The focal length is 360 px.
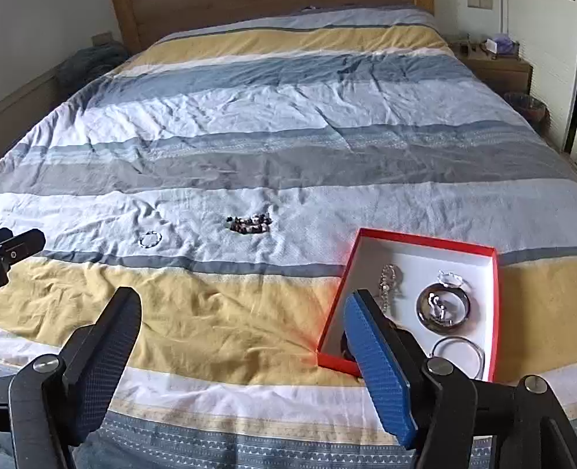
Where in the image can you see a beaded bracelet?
[249, 223]

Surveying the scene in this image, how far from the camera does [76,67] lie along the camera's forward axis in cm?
170.8

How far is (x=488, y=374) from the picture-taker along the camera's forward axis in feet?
1.093

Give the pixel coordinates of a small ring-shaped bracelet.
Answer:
[151, 239]

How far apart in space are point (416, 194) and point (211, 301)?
1.254 ft

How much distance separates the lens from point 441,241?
470 mm

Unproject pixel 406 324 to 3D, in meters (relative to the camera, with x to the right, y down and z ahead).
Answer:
(0.150, 0.114, 0.426)

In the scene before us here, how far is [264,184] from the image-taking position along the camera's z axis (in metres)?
0.670

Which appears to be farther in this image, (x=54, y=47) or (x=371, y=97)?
(x=54, y=47)

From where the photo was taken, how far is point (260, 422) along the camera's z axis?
340mm

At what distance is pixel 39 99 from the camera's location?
5.377 feet

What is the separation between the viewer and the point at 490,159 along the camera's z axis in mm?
656

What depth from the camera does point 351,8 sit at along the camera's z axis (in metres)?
1.524

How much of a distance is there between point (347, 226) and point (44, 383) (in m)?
0.518

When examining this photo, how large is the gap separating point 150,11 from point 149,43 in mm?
207

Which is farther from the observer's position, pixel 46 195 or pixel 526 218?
pixel 46 195

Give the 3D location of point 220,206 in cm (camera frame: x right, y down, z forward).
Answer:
(-12.2, -4.9, 63.1)

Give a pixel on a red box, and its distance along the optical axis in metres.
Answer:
[426,241], 0.480 metres

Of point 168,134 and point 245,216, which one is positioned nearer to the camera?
point 245,216

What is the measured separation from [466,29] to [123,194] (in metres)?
2.077
